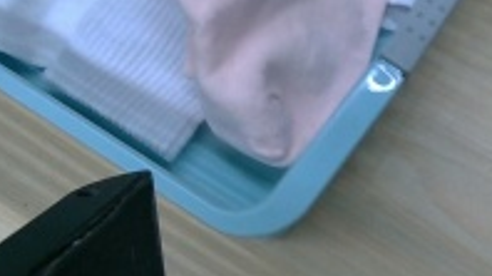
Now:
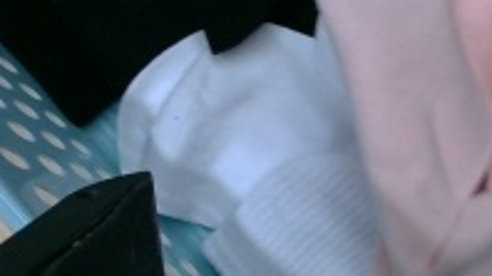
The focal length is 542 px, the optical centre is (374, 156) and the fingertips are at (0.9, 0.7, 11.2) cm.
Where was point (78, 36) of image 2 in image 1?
out of view
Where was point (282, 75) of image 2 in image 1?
out of view
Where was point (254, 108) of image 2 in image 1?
out of view
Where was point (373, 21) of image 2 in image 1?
out of view
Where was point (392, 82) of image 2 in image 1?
out of view
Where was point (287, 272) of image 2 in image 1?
[118, 77]
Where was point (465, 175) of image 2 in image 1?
out of view
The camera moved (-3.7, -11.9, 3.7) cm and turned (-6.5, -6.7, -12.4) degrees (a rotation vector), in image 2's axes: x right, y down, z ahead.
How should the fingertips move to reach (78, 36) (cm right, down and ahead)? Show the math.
In image 1: out of view, so can't triangulate
Depth by eye: about 21.6 cm
Right of the camera = (x - centre x) * depth / focal length = (78 - 374) * 21.6 / 542 = -11.8 cm
Down from the camera = (y - centre y) * depth / focal length = (36 - 156) * 21.6 / 542 = -4.8 cm
From the fingertips = (right, down, depth) - fingertips = (-11.8, -4.8, 21.6) - (0.9, 0.7, 11.2) = (-12.7, -5.5, 10.4) cm
Is that point where the fingertips would close? no
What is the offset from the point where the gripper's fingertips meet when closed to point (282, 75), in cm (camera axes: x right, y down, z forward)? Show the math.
In image 1: out of view, so can't triangulate
Depth by eye: about 21.1 cm
Right of the camera = (x - centre x) * depth / focal length = (282 - 374) * 21.1 / 542 = -3.6 cm
Down from the camera = (y - centre y) * depth / focal length = (75 - 156) * 21.1 / 542 = -3.2 cm
From the fingertips = (right, down, depth) - fingertips = (-3.6, -3.2, 21.1) - (0.9, 0.7, 11.2) = (-4.5, -3.9, 9.9) cm
Is that point where the fingertips would close? no
